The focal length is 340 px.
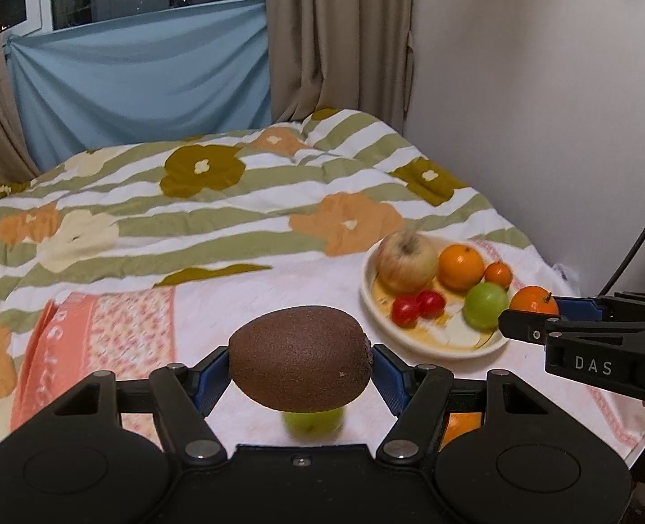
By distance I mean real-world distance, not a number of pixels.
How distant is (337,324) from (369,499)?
9.5 cm

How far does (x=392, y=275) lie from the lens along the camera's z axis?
367mm

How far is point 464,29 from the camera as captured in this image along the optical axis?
954mm

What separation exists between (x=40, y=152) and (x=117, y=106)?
1.432ft

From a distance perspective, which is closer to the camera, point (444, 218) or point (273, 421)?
point (273, 421)

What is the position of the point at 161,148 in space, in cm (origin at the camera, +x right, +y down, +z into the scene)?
(-52.7, -38.5, 97.9)

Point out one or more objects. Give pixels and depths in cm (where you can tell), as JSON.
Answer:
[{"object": "green fruit", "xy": [486, 306], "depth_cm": 33.9}, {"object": "brown kiwi", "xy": [301, 357], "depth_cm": 12.8}, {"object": "plate", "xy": [369, 297], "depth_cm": 35.1}, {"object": "flowered striped quilt", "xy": [173, 198], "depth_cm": 84.6}, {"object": "black cable", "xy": [641, 238]}, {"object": "small mandarin", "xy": [498, 274], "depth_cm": 36.6}]

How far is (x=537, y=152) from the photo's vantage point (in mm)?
879

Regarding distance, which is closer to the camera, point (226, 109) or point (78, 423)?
point (78, 423)

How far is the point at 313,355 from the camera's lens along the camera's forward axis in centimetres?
12.9

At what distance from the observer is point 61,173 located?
0.958 m

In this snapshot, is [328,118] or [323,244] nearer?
[323,244]

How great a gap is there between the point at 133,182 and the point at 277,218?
0.489 meters

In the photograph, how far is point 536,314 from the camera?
6.40 inches

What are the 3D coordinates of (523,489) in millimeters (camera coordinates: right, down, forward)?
(37, 40, 42)

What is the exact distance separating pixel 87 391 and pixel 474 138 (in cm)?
133.3

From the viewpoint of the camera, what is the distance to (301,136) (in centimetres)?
124.2

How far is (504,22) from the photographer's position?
0.783m
